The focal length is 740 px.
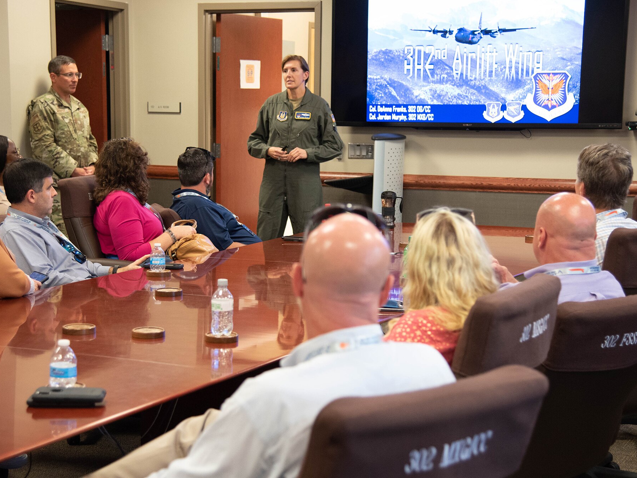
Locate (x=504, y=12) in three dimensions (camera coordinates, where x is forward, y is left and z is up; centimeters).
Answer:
(585, -146, 177)

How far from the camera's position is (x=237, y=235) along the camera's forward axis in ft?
14.5

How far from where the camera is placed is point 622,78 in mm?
5655

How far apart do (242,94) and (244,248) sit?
336 centimetres

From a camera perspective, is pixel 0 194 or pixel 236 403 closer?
pixel 236 403

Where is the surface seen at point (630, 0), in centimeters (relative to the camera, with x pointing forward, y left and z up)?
(562, -234, 179)

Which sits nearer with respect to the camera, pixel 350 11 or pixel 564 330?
pixel 564 330

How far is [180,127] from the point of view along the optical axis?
22.5 feet

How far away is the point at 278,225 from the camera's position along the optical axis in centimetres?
581

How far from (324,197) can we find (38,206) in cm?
361

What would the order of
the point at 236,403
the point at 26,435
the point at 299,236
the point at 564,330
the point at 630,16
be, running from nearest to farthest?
the point at 236,403, the point at 26,435, the point at 564,330, the point at 299,236, the point at 630,16

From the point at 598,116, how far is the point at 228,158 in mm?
3221

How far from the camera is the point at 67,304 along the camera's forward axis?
252 cm

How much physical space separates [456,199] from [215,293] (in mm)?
4066

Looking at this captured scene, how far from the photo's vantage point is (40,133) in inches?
222

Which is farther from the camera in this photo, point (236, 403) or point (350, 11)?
point (350, 11)

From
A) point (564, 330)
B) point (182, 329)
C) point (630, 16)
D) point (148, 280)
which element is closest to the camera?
point (564, 330)

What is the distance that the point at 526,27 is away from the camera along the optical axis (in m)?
5.83

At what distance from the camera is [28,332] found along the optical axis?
2.12 meters

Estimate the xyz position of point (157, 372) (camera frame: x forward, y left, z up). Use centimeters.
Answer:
(176, 38, -32)

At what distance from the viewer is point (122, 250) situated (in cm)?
384

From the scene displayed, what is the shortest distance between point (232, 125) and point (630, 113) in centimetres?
340

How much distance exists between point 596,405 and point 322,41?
4.95 m
